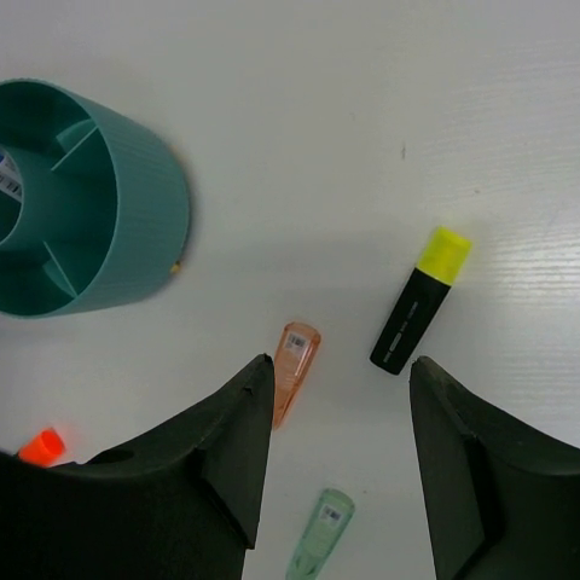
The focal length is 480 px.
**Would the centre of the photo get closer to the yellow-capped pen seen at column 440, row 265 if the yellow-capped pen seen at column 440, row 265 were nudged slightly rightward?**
No

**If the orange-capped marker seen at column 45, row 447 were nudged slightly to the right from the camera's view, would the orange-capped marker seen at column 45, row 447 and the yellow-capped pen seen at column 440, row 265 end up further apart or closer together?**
Closer together

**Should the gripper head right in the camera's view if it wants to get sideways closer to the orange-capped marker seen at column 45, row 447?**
No

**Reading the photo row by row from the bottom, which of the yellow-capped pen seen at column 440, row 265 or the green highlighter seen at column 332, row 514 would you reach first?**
The green highlighter

